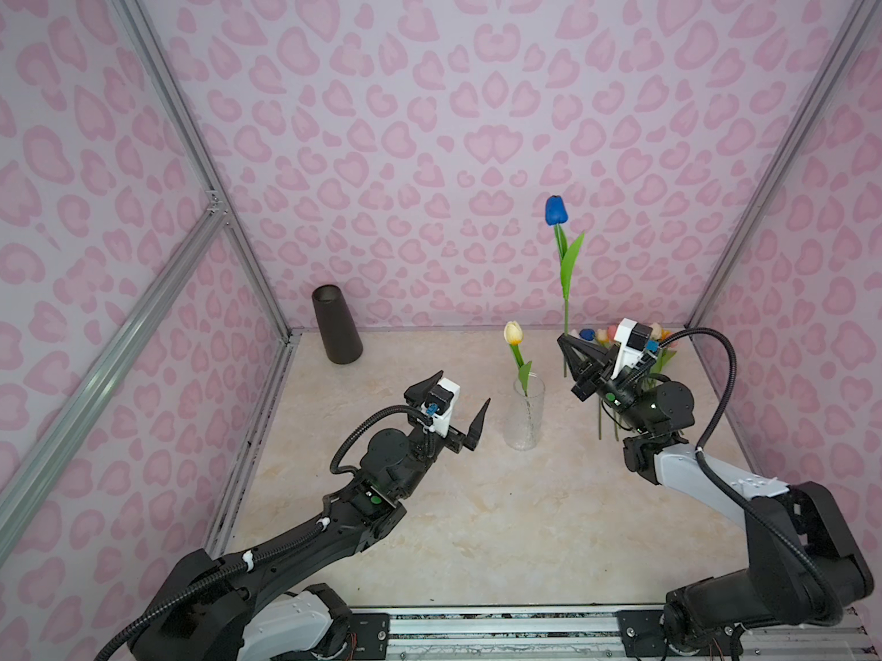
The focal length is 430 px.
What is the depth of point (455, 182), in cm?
94.5
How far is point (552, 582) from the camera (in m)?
0.812
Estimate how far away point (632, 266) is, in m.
1.116
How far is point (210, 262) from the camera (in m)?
0.932
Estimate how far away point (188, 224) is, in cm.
85.8
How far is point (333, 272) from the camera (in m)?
1.111
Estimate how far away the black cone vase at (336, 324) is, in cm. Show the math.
Edges: (324, 283), (348, 364)
True size: about 22.5 cm
Apparent size = sqrt((348 - 324)^2 + (364 - 283)^2) = 84 px
Depth = focal length * true size / apparent size = 430 * 22.5 / 84 = 115.2 cm
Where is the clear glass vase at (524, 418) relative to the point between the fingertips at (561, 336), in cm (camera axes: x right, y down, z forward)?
-4.0, 16.0, 16.6
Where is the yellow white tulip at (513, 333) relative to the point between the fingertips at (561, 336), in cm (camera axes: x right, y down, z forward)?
-7.4, -1.1, 6.7
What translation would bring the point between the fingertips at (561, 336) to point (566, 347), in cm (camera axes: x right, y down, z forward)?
0.8, 1.9, -0.2
